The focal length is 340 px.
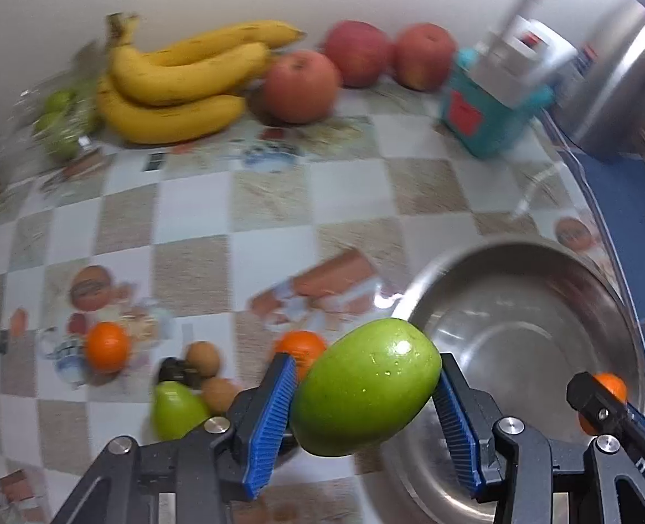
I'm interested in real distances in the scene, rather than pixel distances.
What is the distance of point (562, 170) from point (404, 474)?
13.37 inches

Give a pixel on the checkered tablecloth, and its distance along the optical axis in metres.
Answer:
(270, 196), 0.271 metres

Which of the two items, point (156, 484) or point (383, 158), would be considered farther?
point (383, 158)

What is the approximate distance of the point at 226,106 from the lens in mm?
284

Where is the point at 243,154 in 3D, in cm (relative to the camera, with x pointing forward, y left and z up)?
(28.9, 7.2, 9.5)

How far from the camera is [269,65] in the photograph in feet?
0.938

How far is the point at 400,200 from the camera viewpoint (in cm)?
27.2

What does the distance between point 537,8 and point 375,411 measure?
1.718 feet

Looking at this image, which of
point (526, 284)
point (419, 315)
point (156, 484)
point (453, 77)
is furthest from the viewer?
point (453, 77)

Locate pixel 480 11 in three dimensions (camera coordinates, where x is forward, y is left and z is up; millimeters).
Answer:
(315, -191, 327)

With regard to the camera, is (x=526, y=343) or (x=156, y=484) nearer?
(x=156, y=484)

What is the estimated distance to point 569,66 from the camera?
0.287m

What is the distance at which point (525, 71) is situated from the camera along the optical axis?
182 millimetres

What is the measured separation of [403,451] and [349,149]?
0.246 meters

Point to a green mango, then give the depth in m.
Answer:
[365,388], 0.092 m

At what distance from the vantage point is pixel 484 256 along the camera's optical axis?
0.740ft

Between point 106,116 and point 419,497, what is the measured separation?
0.415m

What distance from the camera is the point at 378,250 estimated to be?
254 millimetres

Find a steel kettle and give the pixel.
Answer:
[636, 63]

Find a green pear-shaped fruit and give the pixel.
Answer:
(176,411)

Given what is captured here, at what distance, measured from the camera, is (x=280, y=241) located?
0.256 metres
